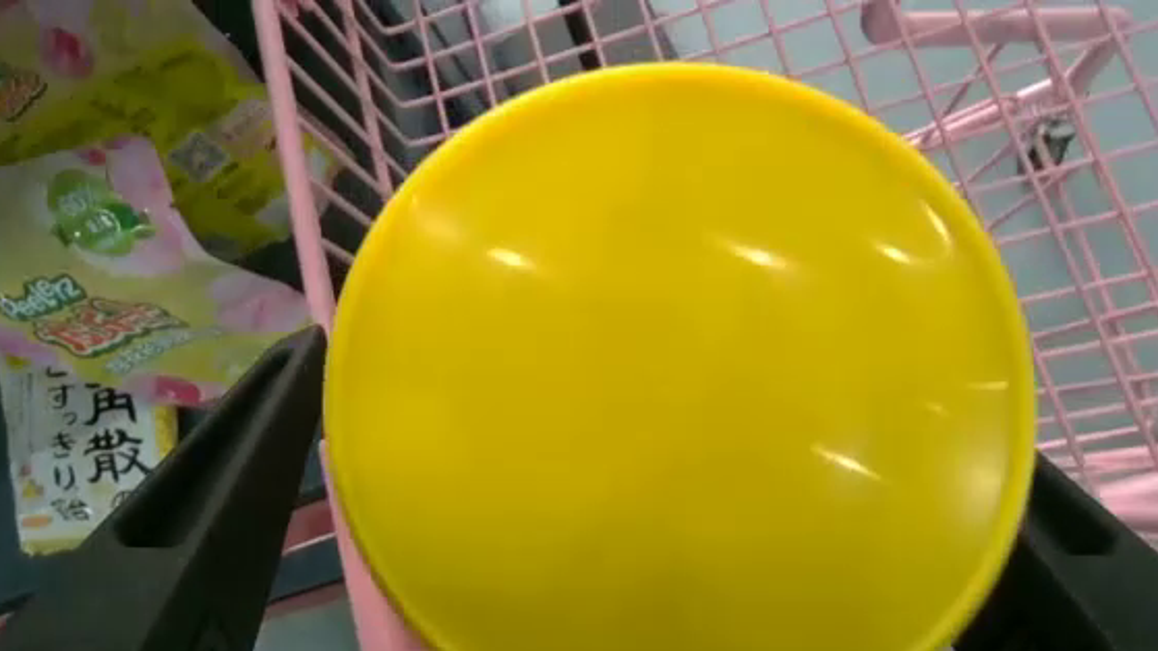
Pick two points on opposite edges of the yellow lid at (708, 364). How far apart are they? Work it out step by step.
Physical size: about 6.7 cm
Edges: (326, 364), (1030, 364)
Apparent size = 1030 - 326 = 704 px
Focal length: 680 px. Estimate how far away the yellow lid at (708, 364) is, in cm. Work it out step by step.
Depth = focal length * physical size / apparent size = 680 * 6.7 / 704 = 6.5 cm
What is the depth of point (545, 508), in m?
0.07
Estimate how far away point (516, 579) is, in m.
0.07
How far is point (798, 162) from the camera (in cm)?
6.5
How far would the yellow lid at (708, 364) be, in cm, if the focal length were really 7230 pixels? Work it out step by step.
Depth = focal length * physical size / apparent size = 7230 * 6.7 / 704 = 68.8 cm
